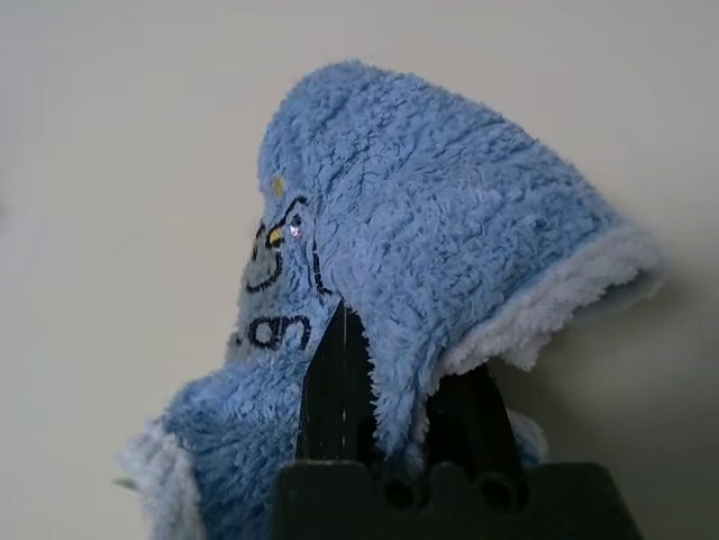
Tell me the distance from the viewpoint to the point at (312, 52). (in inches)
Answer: 8.3 in
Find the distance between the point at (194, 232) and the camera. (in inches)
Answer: 8.2 in
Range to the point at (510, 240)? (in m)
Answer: 0.084 m
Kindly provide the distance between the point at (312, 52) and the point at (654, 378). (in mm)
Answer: 192 mm
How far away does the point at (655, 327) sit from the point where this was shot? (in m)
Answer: 0.127 m
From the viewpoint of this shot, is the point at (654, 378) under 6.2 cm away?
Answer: no
